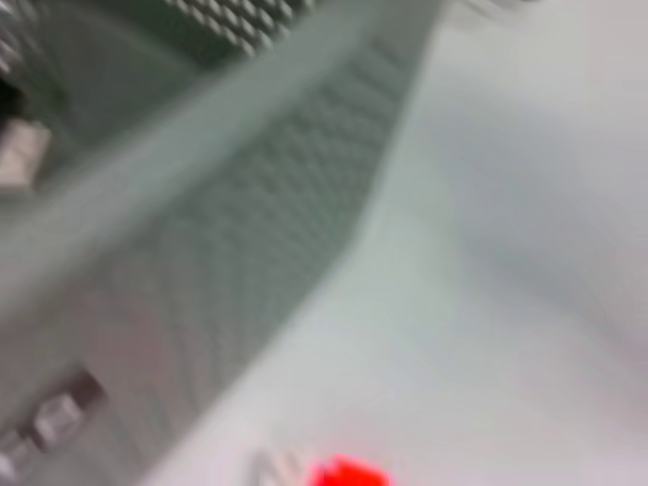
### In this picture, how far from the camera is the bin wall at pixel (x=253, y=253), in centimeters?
Approximately 16.1 centimeters

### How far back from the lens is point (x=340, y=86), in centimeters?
Approximately 14.2 centimeters

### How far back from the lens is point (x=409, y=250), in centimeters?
Approximately 26.8 centimeters

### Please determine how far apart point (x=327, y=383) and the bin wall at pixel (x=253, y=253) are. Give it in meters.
Approximately 0.091 meters

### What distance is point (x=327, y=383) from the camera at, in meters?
Approximately 0.234 meters

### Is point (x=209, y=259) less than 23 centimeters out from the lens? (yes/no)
Yes

